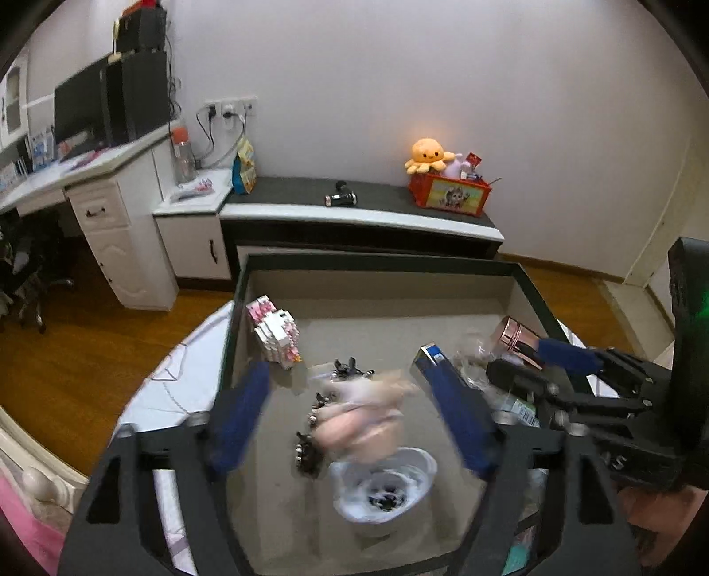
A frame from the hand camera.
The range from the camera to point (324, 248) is 1053 millimetres.
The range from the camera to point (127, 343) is 906 millimetres.
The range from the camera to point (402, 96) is 936 millimetres.
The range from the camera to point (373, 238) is 1042 millimetres.
